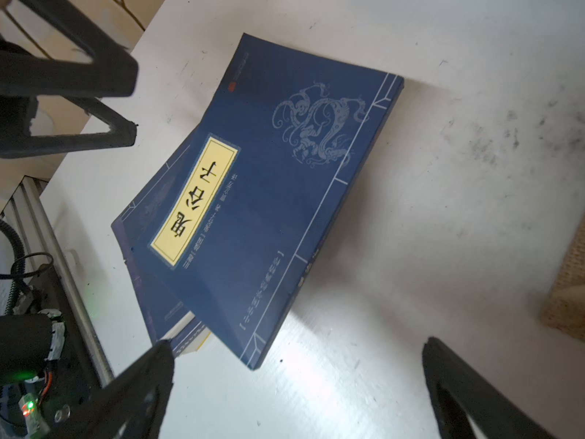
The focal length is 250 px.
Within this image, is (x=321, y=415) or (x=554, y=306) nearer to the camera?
(x=554, y=306)

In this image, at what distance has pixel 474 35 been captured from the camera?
183 mm

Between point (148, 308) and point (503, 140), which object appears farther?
point (148, 308)

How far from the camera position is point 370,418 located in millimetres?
157

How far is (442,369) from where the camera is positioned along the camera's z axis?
0.083 m

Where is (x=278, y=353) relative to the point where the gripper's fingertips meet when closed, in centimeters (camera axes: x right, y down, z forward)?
(-1.2, 4.6, 9.2)

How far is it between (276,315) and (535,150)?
184mm

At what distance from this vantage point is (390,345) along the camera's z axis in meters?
0.161

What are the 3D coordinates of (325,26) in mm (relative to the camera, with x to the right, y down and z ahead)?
(33, -180, 243)

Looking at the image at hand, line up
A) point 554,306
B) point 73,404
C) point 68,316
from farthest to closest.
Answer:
point 68,316, point 73,404, point 554,306

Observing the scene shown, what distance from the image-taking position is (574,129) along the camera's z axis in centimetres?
14.5

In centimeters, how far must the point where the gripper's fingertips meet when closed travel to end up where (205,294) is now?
8.7

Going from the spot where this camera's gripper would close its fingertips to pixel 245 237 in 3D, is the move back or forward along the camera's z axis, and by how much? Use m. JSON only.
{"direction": "forward", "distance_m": 0.063}

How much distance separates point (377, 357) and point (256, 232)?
0.110 meters

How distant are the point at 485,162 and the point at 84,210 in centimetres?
45.6

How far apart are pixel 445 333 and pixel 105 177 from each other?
0.416 metres

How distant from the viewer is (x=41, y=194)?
0.428 metres

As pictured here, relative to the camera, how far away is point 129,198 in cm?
30.4

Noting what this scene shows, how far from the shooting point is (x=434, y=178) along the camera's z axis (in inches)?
6.78

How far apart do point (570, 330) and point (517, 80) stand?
147mm

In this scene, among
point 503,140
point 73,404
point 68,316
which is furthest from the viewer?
point 68,316

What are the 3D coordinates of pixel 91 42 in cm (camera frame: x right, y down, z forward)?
(-8.1, -6.6, 9.8)

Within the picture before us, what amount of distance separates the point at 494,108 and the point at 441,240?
3.63 inches

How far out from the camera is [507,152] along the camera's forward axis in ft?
0.516

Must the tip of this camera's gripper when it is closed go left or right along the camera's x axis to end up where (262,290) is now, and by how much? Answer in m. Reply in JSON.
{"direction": "left", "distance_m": 0.018}

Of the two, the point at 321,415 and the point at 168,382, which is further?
the point at 321,415

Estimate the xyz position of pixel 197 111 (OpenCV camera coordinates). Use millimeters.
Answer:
(-113, -121, 292)
